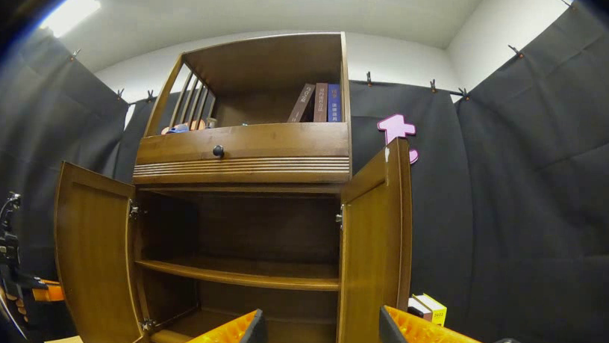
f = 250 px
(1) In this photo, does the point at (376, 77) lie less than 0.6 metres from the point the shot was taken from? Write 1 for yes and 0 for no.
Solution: 0
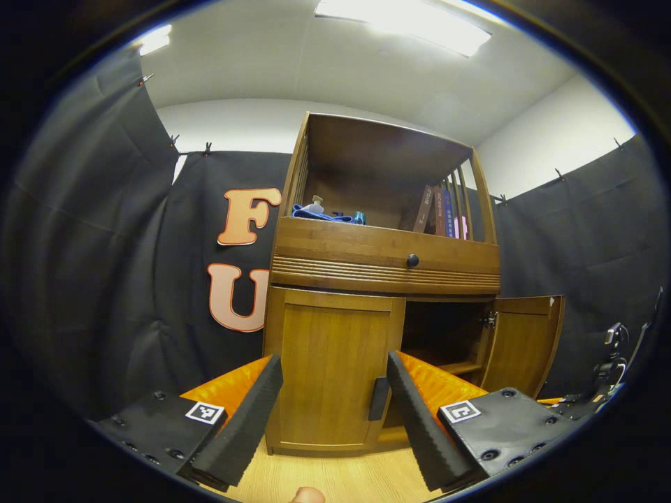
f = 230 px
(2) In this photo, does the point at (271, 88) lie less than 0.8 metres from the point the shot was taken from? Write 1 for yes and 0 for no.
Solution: 0
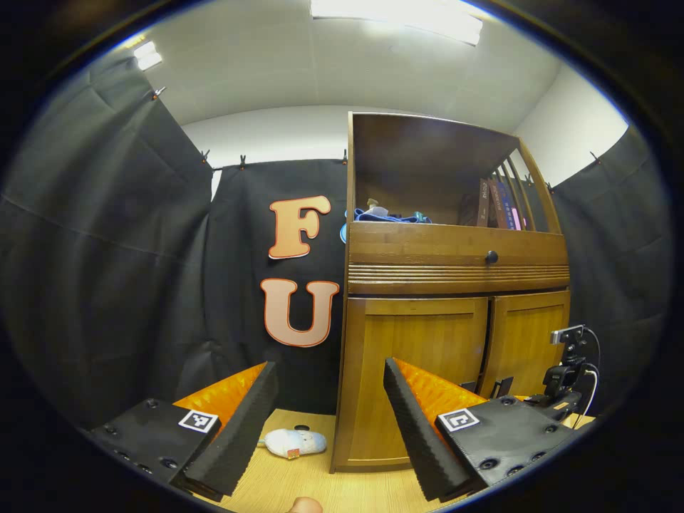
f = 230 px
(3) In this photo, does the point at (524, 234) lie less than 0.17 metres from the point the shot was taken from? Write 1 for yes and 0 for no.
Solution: 0
